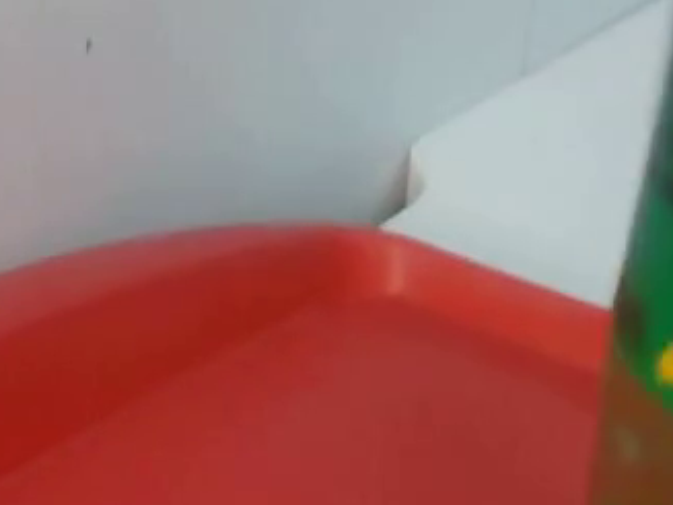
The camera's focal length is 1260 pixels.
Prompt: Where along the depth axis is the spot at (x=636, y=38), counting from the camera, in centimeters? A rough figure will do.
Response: 62 cm

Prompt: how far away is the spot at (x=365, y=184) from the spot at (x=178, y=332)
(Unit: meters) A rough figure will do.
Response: 0.15 m

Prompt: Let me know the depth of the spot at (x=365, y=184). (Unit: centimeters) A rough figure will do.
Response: 44 cm

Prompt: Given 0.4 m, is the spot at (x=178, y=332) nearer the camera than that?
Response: Yep

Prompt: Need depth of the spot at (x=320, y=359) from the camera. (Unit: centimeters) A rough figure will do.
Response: 31 cm

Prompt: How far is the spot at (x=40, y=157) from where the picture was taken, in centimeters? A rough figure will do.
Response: 29 cm

